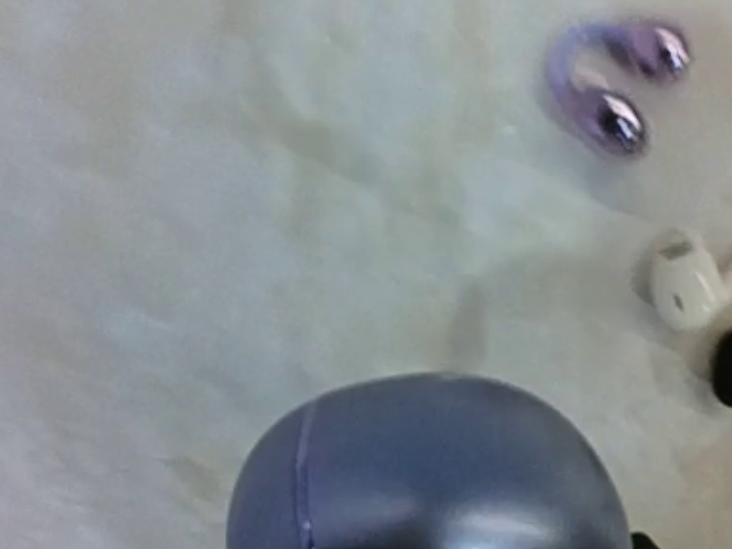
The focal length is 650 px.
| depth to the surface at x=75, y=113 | 0.160 metres |
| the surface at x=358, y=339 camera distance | 0.160 metres |
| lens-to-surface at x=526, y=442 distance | 0.071 metres |
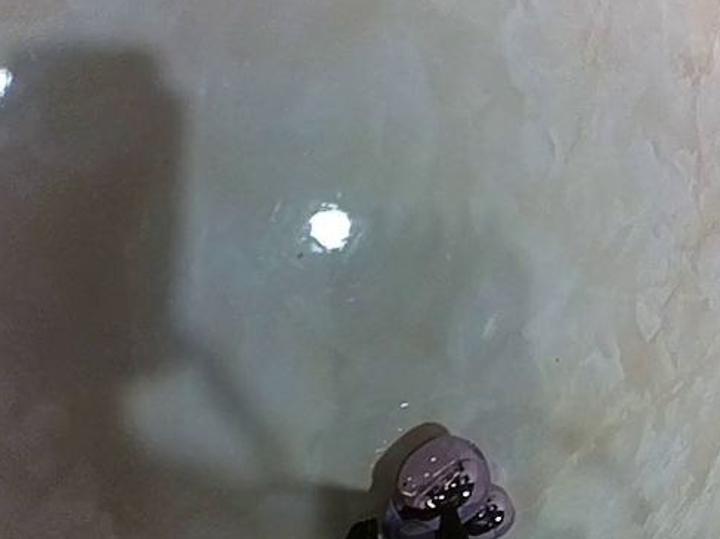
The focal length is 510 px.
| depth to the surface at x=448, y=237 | 0.092 metres |
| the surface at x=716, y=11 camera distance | 0.110 metres |
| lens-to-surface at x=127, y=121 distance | 0.074 metres |
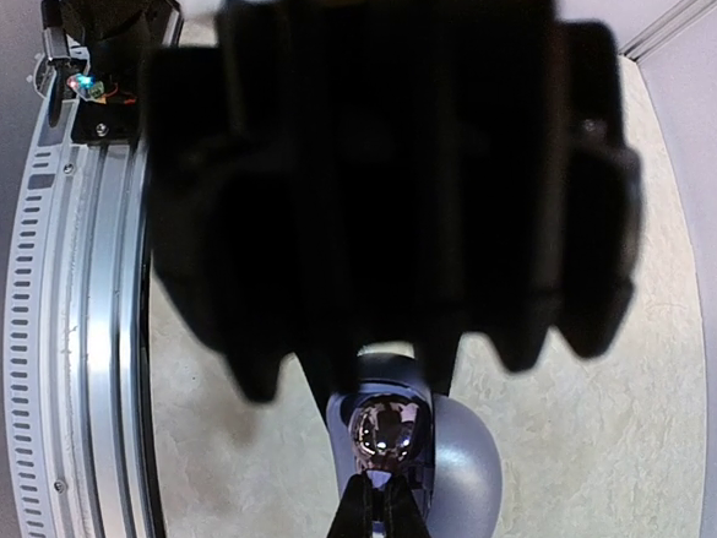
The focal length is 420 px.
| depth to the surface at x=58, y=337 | 0.282 metres |
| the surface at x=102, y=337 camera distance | 0.294 metres |
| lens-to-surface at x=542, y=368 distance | 0.386 metres |
